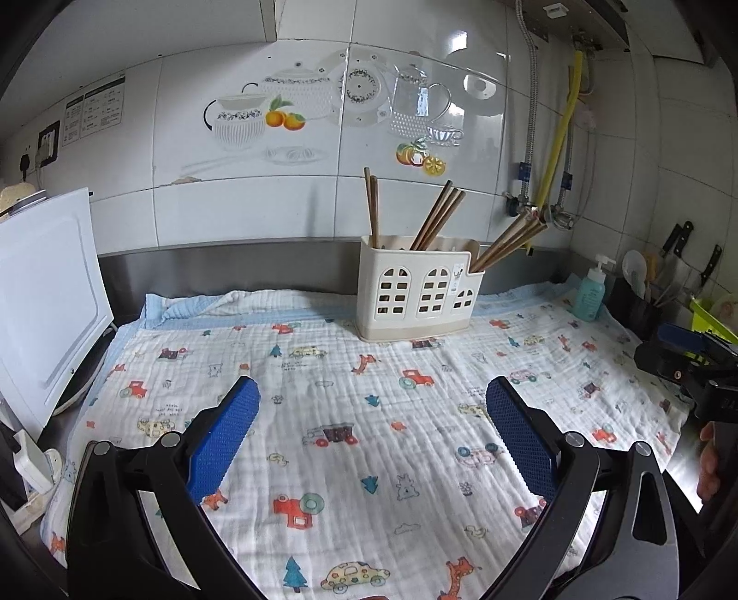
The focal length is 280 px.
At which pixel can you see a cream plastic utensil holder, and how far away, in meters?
(418, 293), 0.394 meters

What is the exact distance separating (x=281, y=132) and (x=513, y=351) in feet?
1.689

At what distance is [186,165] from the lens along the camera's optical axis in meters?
0.356

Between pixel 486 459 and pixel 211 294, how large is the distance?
1.586 ft

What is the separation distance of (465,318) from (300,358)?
27.0cm

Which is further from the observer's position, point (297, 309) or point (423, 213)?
point (423, 213)

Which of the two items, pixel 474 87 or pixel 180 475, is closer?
pixel 180 475

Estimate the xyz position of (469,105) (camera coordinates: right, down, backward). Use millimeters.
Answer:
(187, -372, -432)

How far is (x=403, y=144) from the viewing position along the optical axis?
17.51 inches

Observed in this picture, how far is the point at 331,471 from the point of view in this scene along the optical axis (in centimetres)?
22.3

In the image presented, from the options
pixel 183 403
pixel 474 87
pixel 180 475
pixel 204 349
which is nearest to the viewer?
pixel 180 475

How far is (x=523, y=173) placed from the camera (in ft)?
1.620

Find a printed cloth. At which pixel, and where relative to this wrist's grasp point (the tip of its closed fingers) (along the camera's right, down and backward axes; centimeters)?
(369,416), offset (-0.3, 9.3, -16.1)

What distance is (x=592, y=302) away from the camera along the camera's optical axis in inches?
20.16

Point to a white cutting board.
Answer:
[46, 305]

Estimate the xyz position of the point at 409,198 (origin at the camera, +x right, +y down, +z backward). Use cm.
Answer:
(6.8, -18.3, -49.4)

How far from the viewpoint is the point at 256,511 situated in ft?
0.566

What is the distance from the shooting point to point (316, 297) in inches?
19.01

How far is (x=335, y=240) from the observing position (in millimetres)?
479

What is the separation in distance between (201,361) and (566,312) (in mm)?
731
